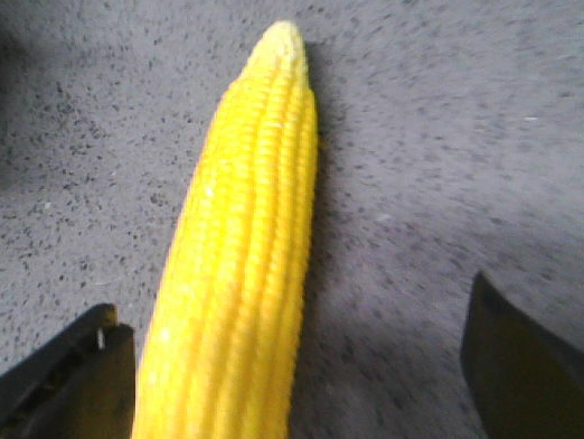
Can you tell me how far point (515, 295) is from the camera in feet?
0.675

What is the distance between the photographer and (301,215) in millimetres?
194

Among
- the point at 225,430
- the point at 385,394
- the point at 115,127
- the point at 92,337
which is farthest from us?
the point at 115,127

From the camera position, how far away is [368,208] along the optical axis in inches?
8.81

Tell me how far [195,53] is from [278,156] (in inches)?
3.77

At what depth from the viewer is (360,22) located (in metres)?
0.250

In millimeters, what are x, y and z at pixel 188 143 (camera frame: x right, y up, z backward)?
(-46, 34, -245)

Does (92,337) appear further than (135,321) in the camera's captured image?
No

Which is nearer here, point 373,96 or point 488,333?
point 488,333

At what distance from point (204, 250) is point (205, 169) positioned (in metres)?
0.032

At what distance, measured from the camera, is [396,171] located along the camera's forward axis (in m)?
0.226

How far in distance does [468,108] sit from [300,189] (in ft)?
0.282

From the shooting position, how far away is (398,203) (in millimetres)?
222

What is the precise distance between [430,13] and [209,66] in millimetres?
103

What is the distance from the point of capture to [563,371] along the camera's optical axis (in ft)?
0.274

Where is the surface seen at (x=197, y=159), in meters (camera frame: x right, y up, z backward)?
(-0.042, 0.026, -0.242)

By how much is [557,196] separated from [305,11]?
0.137 metres

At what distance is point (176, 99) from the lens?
0.253 meters

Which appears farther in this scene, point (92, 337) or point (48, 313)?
point (48, 313)

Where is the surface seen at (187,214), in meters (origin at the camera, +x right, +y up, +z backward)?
(-0.037, 0.002, -0.193)

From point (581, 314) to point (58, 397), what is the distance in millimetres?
179

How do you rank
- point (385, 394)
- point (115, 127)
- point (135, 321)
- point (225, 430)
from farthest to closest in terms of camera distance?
point (115, 127) → point (135, 321) → point (385, 394) → point (225, 430)

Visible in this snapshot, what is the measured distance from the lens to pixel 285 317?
0.183 meters
